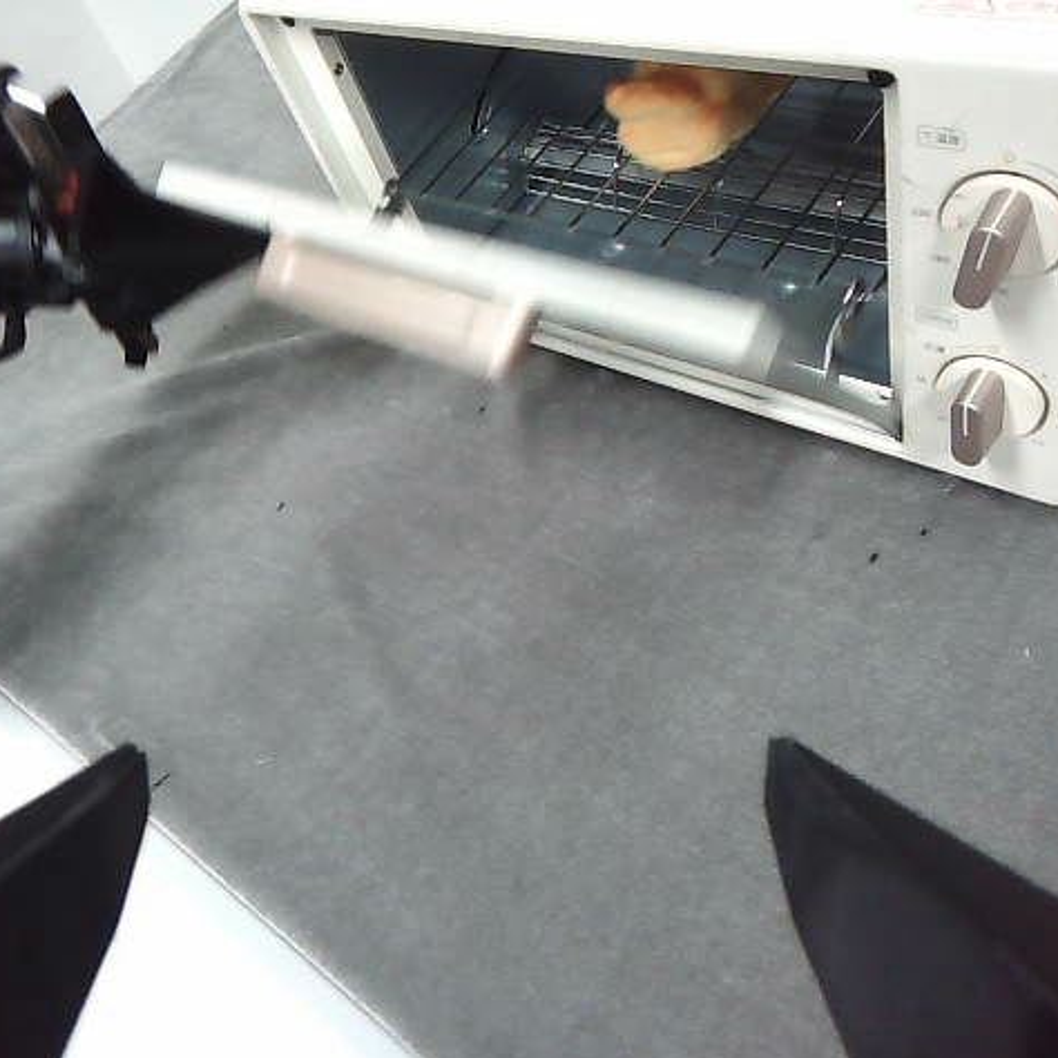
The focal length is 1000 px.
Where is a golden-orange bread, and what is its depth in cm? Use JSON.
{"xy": [684, 112], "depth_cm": 38.1}
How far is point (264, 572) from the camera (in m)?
0.518
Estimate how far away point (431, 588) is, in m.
0.476
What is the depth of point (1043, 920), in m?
0.080
